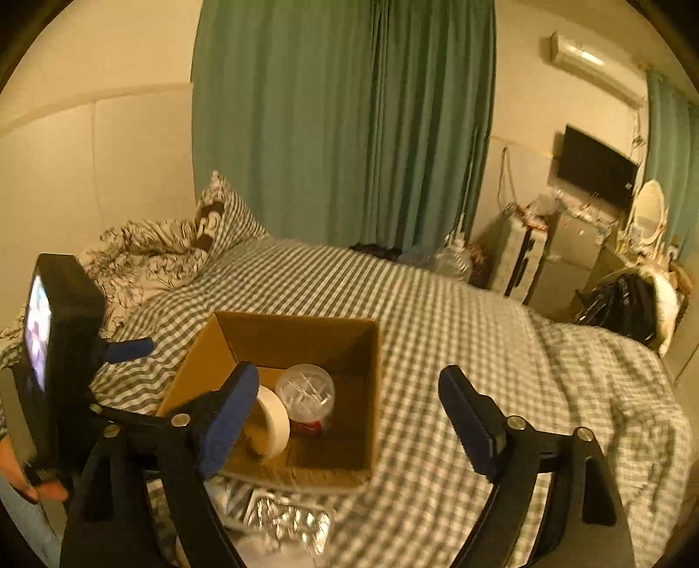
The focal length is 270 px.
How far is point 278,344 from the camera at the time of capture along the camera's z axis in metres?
0.352

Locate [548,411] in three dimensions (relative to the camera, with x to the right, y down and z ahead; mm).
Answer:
(315, 186, 307)

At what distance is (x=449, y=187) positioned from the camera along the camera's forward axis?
192.6cm

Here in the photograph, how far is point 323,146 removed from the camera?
55.02 inches

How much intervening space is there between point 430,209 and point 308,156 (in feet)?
3.744

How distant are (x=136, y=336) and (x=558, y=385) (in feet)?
2.489

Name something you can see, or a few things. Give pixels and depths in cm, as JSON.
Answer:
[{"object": "foil pack", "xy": [288, 520], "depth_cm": 21.1}]

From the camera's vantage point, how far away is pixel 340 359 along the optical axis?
359 millimetres

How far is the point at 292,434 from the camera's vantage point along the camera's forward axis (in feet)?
0.978

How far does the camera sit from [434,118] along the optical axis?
66.45 inches

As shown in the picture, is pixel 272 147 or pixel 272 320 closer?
pixel 272 320

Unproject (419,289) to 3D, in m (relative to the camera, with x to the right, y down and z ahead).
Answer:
(0.148, -0.007, 0.552)

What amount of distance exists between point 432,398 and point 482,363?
117mm

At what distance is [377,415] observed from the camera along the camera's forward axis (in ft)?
0.730

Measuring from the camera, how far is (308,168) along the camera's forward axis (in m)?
1.341

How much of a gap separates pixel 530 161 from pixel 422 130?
0.863 meters

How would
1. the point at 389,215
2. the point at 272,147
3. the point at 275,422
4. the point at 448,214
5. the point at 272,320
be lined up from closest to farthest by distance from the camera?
the point at 275,422, the point at 272,320, the point at 272,147, the point at 448,214, the point at 389,215

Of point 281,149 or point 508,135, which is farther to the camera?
point 508,135
